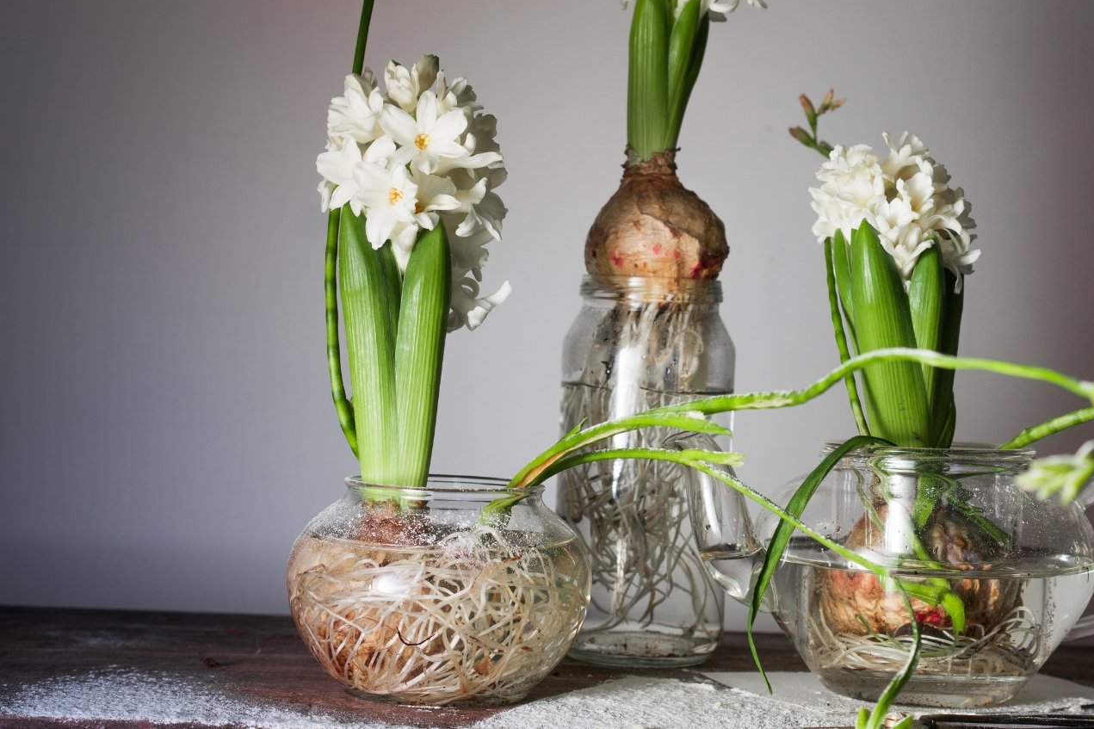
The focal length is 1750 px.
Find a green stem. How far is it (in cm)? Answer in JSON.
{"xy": [865, 360], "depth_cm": 62.8}
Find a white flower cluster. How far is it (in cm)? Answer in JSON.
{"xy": [420, 171], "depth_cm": 74.7}
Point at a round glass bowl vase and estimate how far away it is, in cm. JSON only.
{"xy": [438, 590], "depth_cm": 72.8}
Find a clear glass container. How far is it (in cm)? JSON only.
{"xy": [938, 552], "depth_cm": 75.2}
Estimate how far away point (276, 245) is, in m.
1.12
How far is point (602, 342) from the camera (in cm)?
89.4
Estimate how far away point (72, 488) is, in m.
1.11
